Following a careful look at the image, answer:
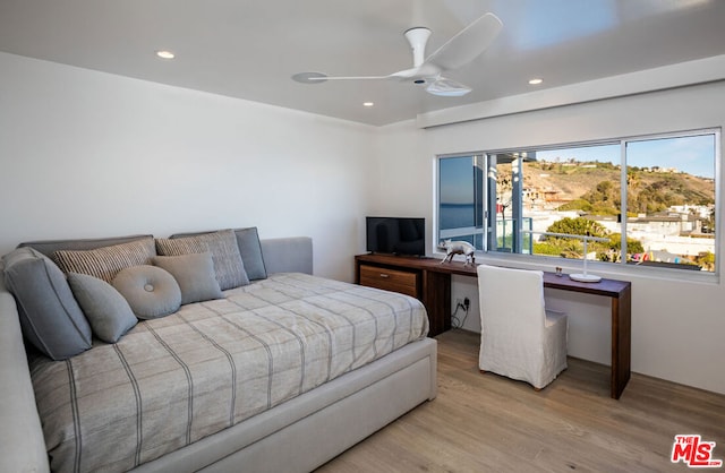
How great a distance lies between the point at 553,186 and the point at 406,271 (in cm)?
168

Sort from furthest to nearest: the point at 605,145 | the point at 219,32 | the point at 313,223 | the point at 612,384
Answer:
the point at 313,223 → the point at 605,145 → the point at 612,384 → the point at 219,32

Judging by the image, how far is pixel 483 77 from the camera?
3180mm

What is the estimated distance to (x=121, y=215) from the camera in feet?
10.3

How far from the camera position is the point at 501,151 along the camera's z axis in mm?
4012

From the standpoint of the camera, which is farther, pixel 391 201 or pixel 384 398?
pixel 391 201

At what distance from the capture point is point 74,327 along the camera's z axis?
185 centimetres

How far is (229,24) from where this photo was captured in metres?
2.21

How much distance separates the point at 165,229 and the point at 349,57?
208cm

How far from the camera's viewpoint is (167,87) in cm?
332

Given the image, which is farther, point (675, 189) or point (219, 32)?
point (675, 189)

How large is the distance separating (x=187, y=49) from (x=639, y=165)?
3551 mm

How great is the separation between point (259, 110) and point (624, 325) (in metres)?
3.67

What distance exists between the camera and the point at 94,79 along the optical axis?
2.96m

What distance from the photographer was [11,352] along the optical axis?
133 centimetres

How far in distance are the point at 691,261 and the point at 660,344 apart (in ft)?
2.26

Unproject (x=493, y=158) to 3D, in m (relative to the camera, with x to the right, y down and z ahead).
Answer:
(1.40, -0.83, 4.23)

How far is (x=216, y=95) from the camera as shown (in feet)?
11.8

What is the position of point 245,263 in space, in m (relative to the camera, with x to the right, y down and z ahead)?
(-1.03, 0.23, 3.47)

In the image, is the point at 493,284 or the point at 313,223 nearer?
the point at 493,284

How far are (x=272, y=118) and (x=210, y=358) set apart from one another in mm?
2871

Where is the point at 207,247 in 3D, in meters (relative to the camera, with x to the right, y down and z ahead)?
(-1.25, 0.09, 3.20)

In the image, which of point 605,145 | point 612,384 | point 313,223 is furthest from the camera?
point 313,223
